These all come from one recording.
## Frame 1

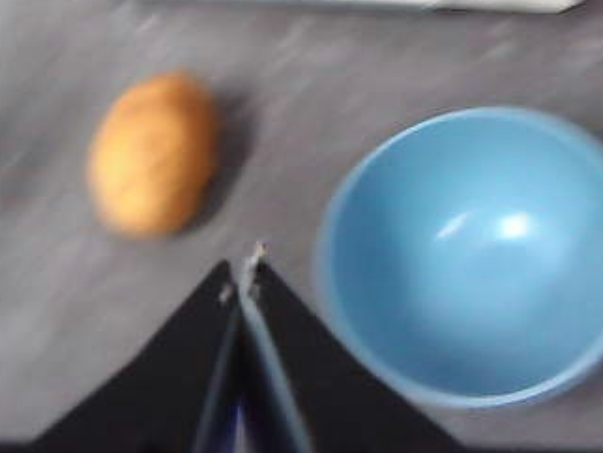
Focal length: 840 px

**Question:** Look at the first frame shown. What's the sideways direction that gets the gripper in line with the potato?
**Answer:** left

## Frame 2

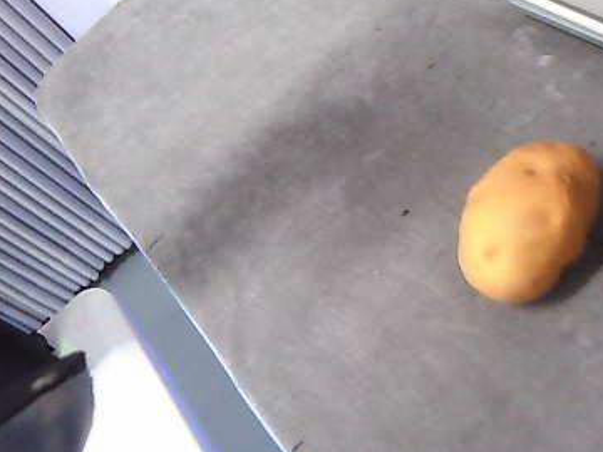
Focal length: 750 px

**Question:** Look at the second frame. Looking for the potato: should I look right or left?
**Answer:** right

